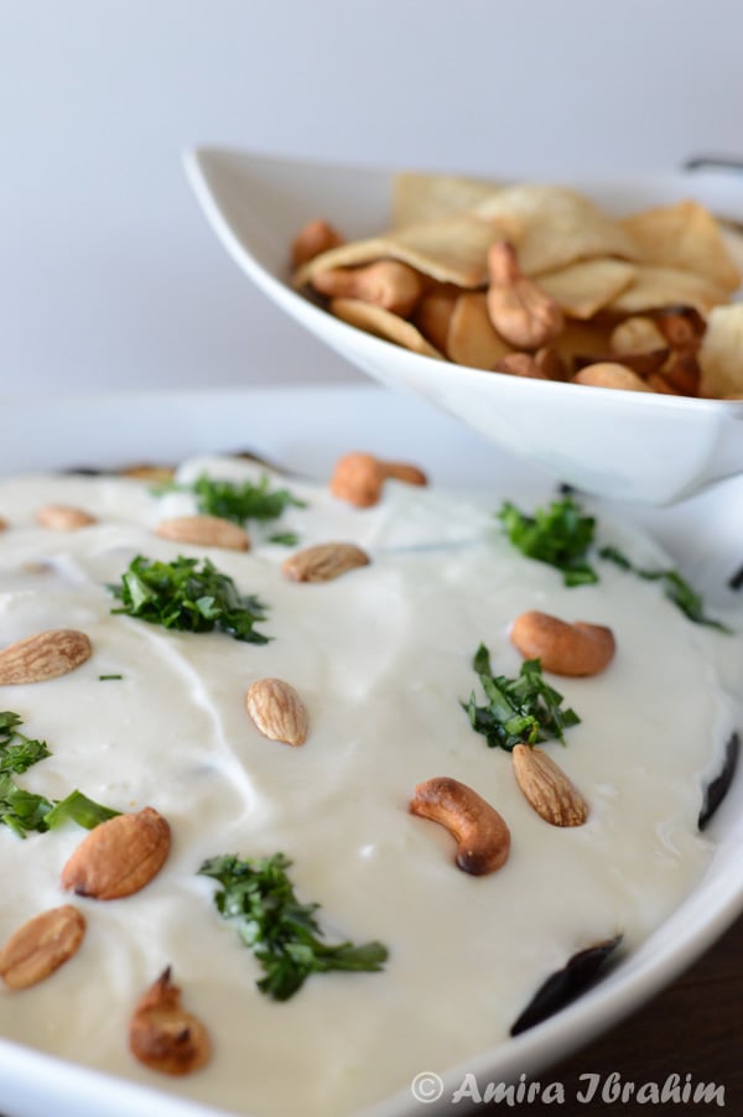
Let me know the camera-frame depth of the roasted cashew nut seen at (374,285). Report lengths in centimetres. 45.4 centimetres.
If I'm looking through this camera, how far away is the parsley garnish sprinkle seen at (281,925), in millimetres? 327 millimetres.
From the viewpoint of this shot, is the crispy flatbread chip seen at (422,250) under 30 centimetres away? No.
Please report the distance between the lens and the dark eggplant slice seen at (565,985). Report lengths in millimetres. 335 millimetres.
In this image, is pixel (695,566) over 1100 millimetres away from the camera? No.
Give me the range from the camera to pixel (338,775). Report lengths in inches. 14.2 inches.
